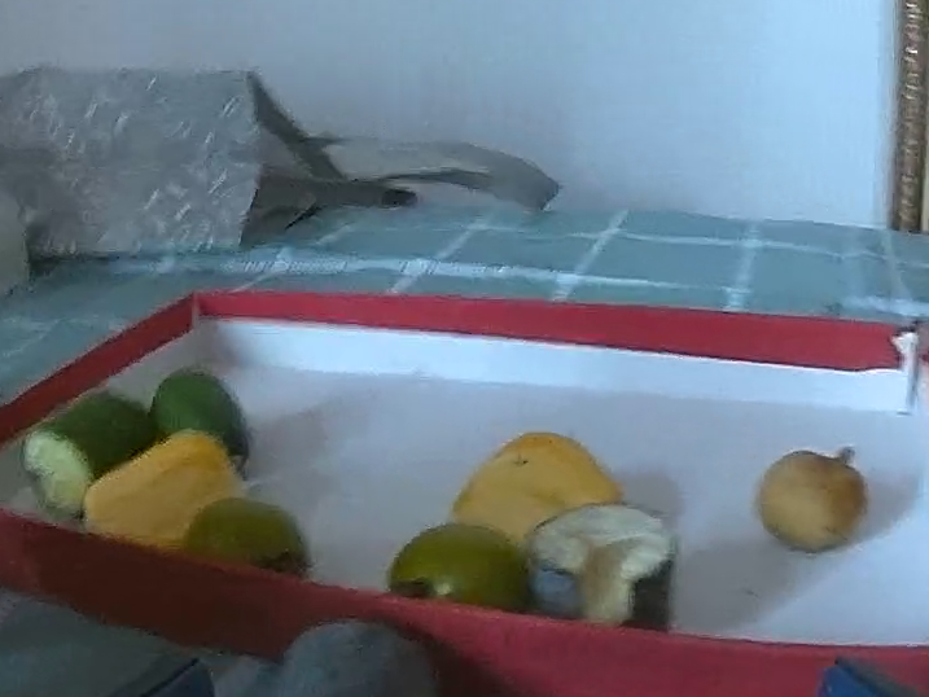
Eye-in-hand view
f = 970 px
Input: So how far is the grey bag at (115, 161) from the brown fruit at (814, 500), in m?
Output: 0.528 m
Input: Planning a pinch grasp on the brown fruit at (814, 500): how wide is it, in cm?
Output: 3.2 cm
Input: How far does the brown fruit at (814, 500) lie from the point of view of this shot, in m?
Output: 0.263 m
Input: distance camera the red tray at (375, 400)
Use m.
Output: 0.384 m
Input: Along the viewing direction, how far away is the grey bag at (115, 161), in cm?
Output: 59.9 cm
